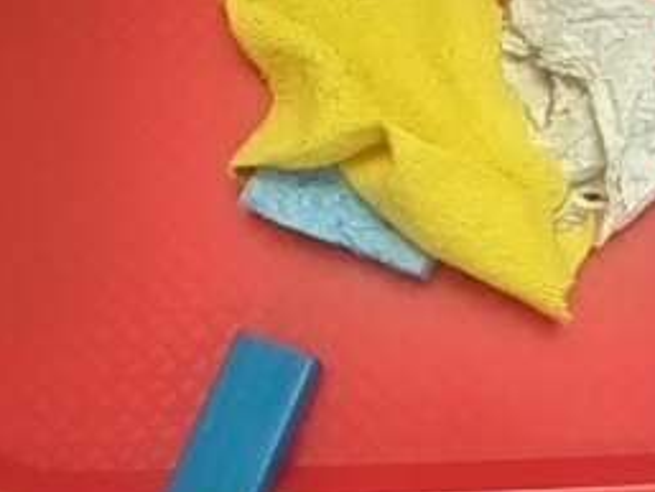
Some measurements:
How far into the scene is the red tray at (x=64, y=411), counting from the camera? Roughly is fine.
31 centimetres

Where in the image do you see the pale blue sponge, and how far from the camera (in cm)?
(x=319, y=215), 30 centimetres

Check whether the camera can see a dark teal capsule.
nope

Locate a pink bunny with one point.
I can't answer that: there isn't a pink bunny in the photo.

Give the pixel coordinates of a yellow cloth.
(x=391, y=54)

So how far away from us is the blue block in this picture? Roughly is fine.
28 centimetres

